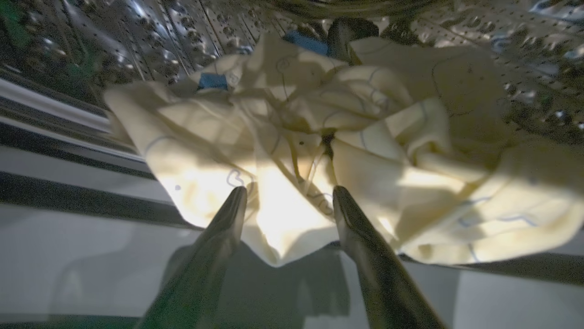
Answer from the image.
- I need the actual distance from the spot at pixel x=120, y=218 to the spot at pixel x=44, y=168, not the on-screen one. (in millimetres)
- About 41 millimetres, straight-line.
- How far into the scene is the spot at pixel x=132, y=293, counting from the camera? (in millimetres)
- Somewhere near 113 millimetres.
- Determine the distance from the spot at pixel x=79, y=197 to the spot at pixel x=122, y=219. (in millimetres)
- approx 22 millimetres
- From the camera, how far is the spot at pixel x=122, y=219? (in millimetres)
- It's roughly 116 millimetres from the lens.
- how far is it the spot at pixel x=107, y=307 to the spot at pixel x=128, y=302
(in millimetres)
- Approximately 9 millimetres.
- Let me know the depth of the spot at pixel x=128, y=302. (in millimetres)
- Depth: 112 millimetres.
